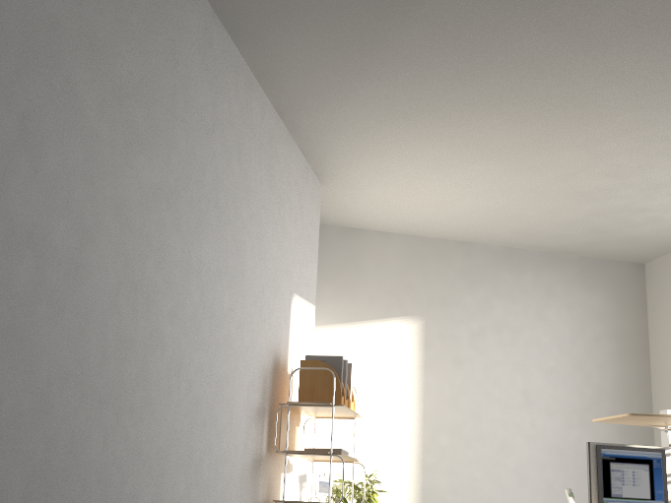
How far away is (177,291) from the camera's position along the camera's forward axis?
3.47 m

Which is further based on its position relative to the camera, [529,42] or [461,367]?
[461,367]

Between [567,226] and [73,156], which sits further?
[567,226]

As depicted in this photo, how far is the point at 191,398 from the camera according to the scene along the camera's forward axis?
3590 millimetres

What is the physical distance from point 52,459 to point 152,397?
71cm

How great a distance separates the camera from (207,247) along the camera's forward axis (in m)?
3.81

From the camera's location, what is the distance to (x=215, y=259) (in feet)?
12.8

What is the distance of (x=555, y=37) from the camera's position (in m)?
4.08

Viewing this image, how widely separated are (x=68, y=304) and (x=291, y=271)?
8.49 feet

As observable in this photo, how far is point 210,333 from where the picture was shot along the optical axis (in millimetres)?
3821

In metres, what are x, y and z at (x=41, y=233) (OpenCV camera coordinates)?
(-0.85, -0.05, 2.50)

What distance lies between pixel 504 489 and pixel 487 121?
3.03m

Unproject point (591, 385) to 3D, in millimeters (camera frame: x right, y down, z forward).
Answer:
(2034, 1066, 6987)

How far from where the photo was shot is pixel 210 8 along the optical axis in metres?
3.92

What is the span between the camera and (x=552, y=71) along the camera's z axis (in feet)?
14.3

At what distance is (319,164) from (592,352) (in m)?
2.94

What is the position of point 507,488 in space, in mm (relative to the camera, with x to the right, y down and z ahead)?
(1295, 1785, 6574)

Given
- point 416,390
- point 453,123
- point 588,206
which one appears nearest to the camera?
point 453,123

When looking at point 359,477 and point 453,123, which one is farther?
point 359,477

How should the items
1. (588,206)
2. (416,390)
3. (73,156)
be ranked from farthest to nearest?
(416,390), (588,206), (73,156)

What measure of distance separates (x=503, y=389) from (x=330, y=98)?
3084 millimetres

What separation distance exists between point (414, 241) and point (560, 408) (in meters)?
1.73

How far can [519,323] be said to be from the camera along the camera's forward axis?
6.97m
